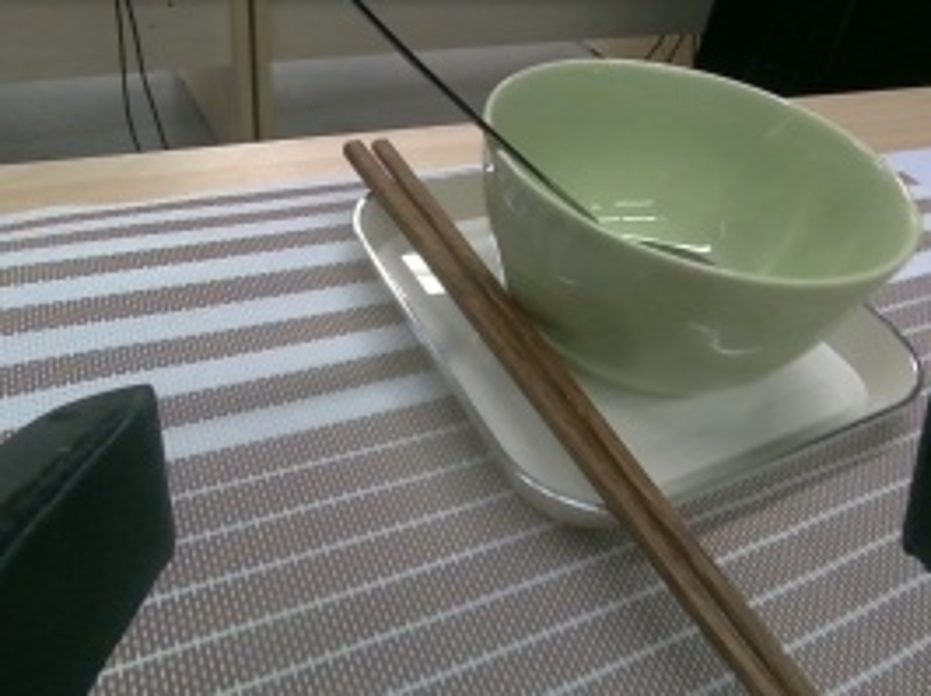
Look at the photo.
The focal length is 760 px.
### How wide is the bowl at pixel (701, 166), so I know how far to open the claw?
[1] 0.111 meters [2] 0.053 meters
1

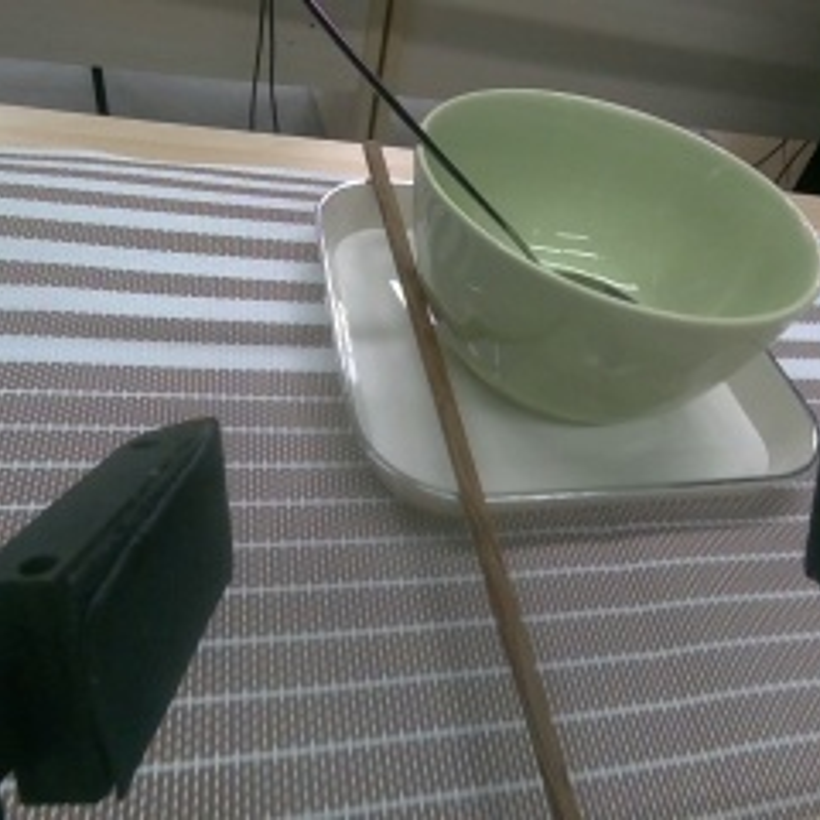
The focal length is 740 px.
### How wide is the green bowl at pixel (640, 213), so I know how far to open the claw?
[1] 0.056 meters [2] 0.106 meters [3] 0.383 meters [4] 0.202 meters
2

